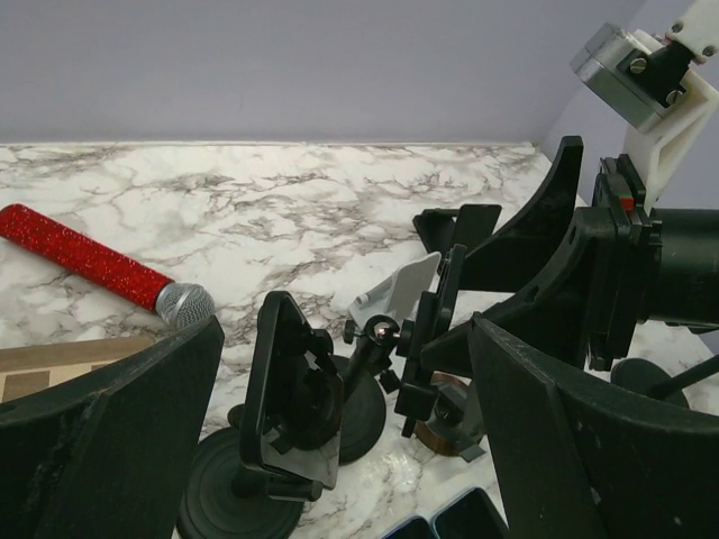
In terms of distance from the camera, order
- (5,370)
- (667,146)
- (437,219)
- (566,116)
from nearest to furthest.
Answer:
(667,146) < (5,370) < (437,219) < (566,116)

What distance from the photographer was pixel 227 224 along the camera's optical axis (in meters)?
0.563

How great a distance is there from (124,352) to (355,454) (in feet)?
0.782

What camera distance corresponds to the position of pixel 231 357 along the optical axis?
0.458m

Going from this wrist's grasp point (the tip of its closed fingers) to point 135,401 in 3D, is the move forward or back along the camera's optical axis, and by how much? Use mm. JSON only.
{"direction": "back", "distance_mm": 56}

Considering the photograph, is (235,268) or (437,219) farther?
(437,219)

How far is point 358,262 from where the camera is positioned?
0.592 m

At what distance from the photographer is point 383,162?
748 millimetres

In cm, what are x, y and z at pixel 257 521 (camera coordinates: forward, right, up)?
(36.3, -8.7, -20.5)

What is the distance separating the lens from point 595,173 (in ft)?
2.898

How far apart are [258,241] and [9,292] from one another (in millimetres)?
260

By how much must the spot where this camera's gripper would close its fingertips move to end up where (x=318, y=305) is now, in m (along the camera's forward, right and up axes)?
(0.381, -0.047, -0.019)

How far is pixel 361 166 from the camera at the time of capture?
71.9 cm

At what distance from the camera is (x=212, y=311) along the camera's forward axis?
454 millimetres

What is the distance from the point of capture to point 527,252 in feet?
0.901

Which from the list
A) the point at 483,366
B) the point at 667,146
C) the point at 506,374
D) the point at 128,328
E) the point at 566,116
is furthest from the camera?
the point at 566,116

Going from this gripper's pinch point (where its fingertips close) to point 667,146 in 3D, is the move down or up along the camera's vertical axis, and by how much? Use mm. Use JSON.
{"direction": "up", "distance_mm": 73}

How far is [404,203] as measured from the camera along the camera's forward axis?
697 millimetres

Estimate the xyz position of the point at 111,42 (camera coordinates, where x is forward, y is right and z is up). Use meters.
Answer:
(0.499, -0.288, 0.267)

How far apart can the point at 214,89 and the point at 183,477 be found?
585 millimetres

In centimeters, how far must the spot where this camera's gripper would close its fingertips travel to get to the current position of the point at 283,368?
4.9

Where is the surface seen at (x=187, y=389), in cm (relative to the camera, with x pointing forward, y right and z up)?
(12.1, -4.8, -3.2)

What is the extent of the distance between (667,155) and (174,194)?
53.6cm

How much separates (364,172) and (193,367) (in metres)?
0.621

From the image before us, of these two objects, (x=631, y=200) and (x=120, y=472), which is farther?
(x=631, y=200)

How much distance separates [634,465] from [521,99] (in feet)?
2.966

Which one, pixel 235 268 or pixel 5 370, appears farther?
pixel 235 268
